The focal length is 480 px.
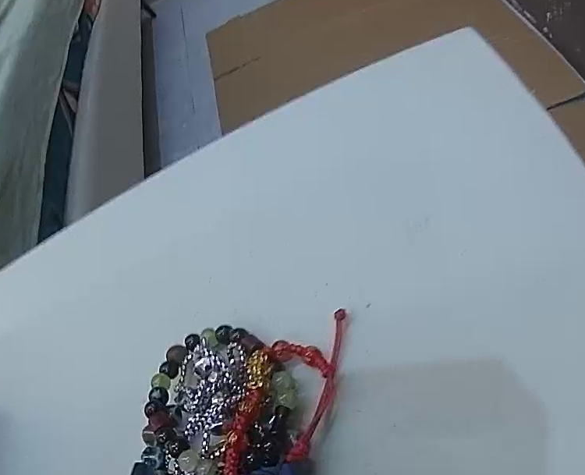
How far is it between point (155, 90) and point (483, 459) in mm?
1250

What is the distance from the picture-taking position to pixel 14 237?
478 millimetres

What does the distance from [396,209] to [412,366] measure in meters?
0.066

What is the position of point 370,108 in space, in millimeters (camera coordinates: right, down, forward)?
(40, -65, 231)

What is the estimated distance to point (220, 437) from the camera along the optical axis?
0.152 meters

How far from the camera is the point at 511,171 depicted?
7.17 inches

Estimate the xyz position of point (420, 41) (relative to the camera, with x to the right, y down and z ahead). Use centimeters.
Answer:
(26.8, -41.0, 90.9)

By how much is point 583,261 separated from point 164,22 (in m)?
1.544

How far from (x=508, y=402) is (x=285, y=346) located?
85mm

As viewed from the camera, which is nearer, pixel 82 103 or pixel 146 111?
pixel 82 103

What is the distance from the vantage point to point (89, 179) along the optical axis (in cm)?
67.3

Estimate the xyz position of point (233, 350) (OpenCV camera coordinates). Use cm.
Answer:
(-2.3, 4.4, 18.2)

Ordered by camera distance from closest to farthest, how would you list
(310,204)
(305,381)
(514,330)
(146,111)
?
1. (514,330)
2. (305,381)
3. (310,204)
4. (146,111)

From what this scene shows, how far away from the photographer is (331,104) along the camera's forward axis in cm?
24.3

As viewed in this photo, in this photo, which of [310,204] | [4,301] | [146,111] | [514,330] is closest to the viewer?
[514,330]

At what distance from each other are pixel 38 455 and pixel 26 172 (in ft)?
1.445

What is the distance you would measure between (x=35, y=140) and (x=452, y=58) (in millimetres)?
564

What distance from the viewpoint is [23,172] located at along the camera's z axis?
536 millimetres

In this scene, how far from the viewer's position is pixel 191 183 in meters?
0.258

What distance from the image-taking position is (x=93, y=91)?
811 mm

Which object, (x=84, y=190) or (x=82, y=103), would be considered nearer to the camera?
(x=84, y=190)

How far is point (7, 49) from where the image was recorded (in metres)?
0.651

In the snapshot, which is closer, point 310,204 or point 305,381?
point 305,381
